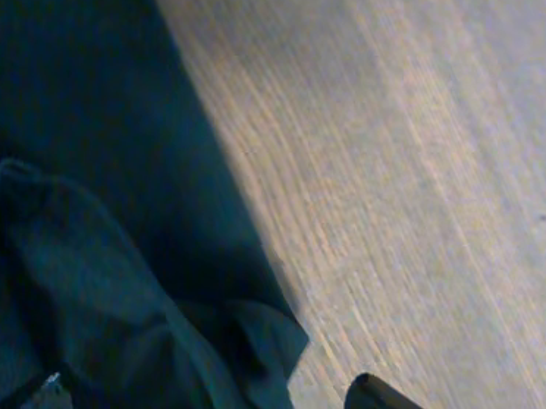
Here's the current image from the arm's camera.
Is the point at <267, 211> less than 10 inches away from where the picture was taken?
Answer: yes
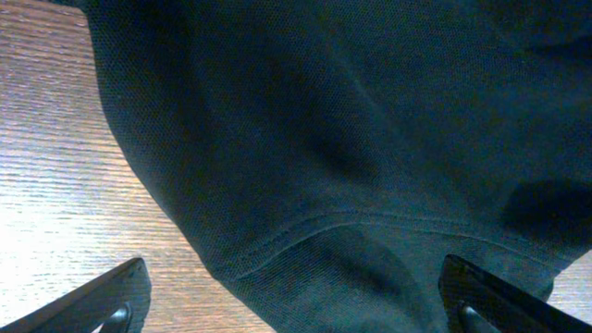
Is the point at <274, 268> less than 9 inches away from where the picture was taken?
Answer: yes
